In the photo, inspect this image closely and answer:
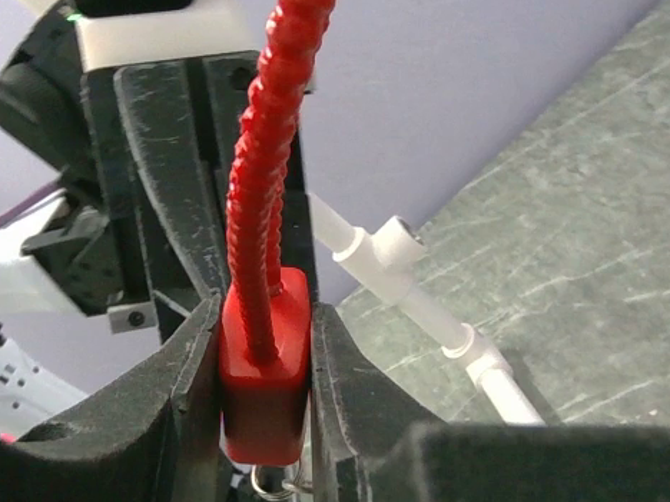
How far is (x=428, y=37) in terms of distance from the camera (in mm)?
723

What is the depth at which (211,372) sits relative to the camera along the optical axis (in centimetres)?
9.7

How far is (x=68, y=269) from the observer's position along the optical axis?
327mm

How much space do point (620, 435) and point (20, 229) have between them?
14.77 inches

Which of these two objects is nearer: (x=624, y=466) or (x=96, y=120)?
(x=624, y=466)

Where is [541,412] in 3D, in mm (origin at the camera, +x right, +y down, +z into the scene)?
(161, 127, 501)

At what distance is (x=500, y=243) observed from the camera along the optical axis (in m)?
0.667

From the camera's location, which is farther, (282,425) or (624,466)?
(282,425)

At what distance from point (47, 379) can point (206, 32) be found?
16.36 inches

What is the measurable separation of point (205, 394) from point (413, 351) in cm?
59.1

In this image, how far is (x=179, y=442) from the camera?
0.219ft

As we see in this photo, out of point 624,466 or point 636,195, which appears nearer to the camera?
point 624,466

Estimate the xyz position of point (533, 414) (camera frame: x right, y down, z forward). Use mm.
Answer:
(148, 122, 479)

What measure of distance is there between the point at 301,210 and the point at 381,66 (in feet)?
1.792

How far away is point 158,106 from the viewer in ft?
0.623

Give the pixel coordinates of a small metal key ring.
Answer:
(277,479)

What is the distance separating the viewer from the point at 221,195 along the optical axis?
7.56 inches

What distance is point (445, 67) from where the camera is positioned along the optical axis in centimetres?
74.3
